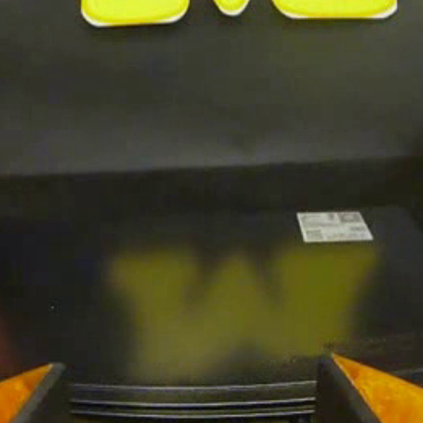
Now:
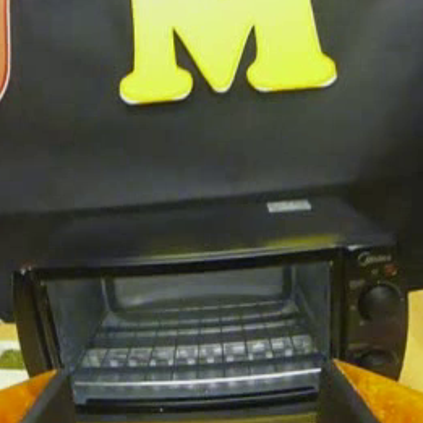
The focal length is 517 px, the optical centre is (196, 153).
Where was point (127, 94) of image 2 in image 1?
[92, 13]
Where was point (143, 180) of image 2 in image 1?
[107, 141]
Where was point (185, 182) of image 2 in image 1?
[168, 146]
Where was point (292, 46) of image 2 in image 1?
out of view
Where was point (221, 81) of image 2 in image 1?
out of view
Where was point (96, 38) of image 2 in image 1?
out of view
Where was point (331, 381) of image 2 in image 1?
on the gripper
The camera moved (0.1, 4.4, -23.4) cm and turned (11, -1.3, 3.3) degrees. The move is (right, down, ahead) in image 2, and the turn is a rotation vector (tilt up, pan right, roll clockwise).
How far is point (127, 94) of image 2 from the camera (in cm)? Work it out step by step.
In image 1: (92, 13)
Lens distortion: too large to triangulate
Depth by eye: about 74.0 cm
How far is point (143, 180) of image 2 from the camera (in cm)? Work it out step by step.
In image 1: (107, 141)
Lens distortion: too large to triangulate
Depth by eye: about 73.5 cm
